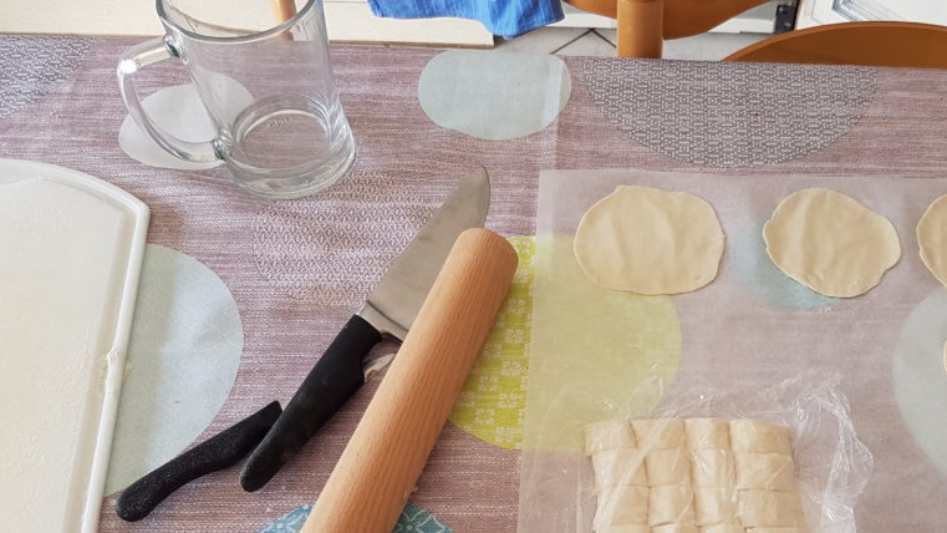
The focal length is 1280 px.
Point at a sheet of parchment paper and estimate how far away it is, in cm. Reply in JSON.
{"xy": [914, 471], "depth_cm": 79.5}
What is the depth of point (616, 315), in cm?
86.3
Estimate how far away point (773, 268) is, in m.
0.890
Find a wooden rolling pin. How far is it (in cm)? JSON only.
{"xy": [361, 504], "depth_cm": 73.7}
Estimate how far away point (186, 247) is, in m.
0.885
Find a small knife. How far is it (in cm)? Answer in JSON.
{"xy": [368, 330], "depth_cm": 82.7}
